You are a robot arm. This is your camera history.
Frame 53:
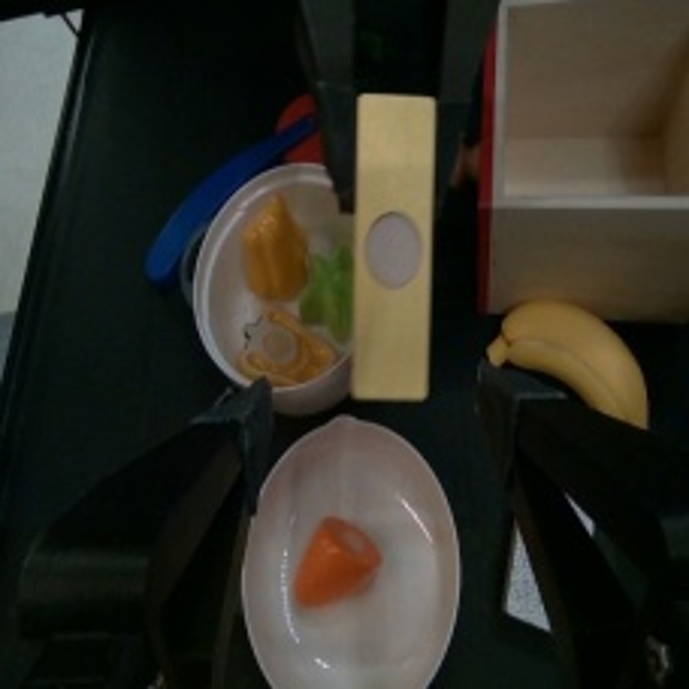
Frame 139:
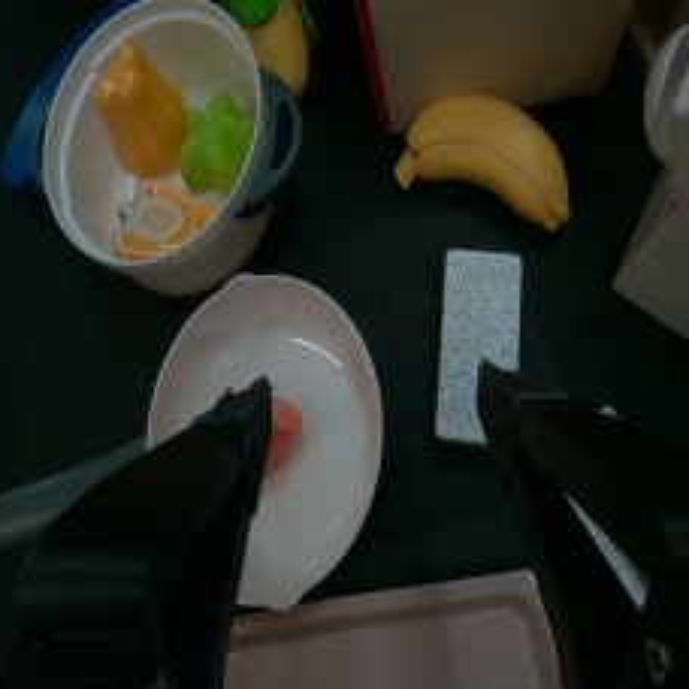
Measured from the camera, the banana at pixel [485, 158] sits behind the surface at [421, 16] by 3.8 centimeters.
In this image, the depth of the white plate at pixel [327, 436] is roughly 24.7 centimeters.
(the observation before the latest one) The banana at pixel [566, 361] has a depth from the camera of 28.5 centimeters.
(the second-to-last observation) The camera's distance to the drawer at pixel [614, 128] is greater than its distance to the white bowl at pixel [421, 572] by 7.4 centimeters.
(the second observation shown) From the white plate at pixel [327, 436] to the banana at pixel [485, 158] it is 14.0 centimeters.
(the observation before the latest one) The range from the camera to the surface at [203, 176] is 41.9 centimeters.
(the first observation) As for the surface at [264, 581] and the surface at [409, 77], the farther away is the surface at [409, 77].
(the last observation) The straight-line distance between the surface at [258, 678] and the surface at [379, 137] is 24.0 centimeters.
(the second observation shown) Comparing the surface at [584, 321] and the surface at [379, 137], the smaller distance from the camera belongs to the surface at [584, 321].
